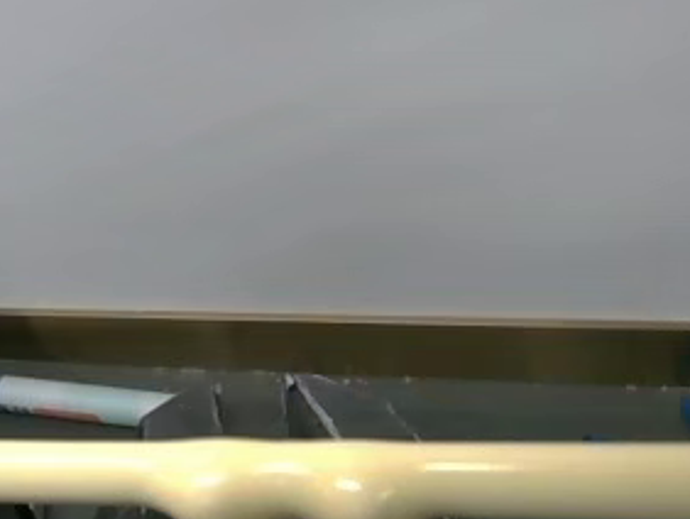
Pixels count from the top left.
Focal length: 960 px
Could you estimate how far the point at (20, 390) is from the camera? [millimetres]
1160
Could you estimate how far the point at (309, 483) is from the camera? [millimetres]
62
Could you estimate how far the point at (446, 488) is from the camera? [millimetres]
63
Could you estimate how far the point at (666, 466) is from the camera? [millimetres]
67
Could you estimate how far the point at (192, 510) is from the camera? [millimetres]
63
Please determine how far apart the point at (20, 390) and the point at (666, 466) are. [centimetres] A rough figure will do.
118
